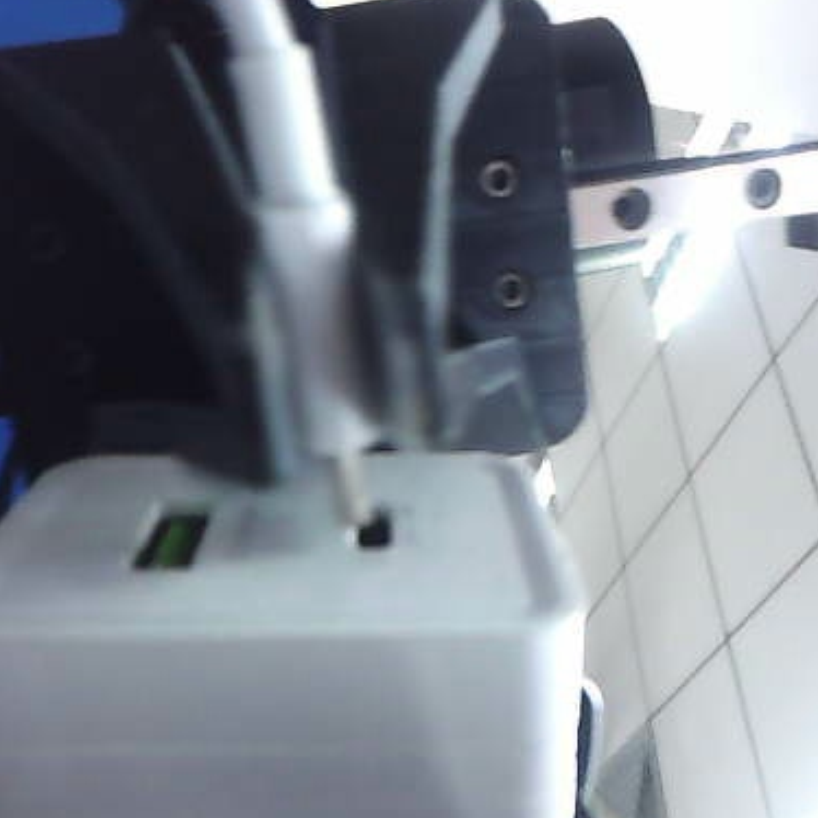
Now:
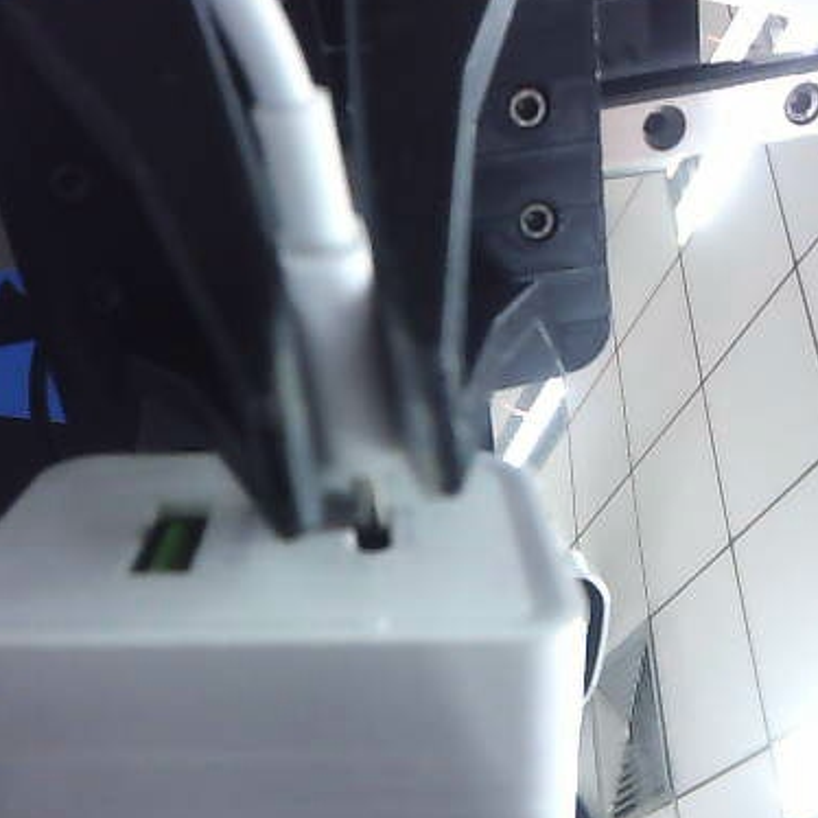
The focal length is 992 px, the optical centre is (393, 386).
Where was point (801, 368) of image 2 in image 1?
[786, 460]
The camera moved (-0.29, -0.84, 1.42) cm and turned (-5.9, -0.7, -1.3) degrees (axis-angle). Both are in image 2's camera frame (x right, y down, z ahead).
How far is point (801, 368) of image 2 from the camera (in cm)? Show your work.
In image 1: (786, 460)
Lens distortion: small
Without the rotation = (786, 460) rotated by (5.9, 0.7, 1.3) degrees = (798, 367)
Parallax in x = 798 - 801 = -3 px, too small to triangulate
Estimated depth: about 354.5 cm
